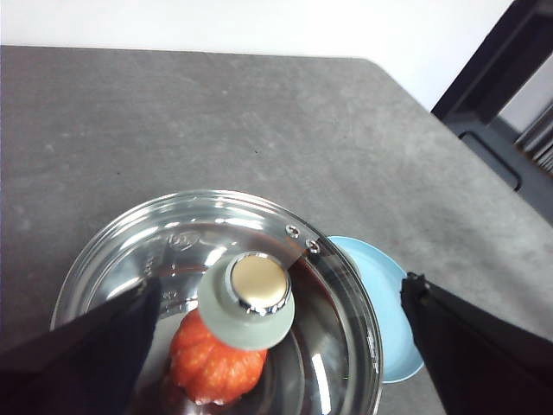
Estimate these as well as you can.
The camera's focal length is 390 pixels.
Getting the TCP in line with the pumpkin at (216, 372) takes 49 mm to the left and 143 mm down.
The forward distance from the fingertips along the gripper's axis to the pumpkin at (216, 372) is 115 mm.
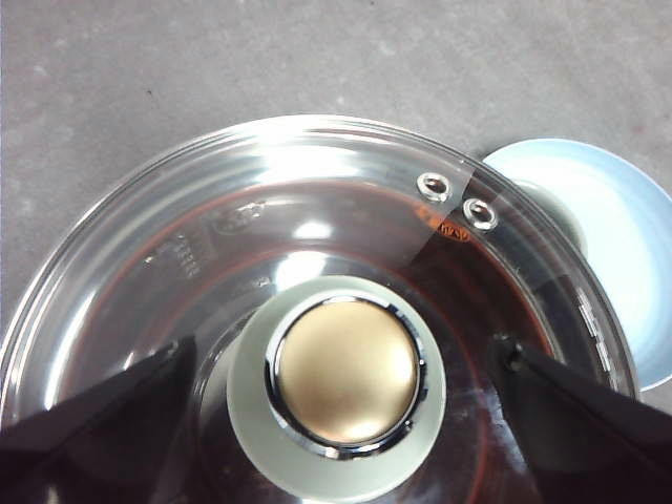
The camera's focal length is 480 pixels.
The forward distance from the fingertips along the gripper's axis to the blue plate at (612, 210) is 262 mm.
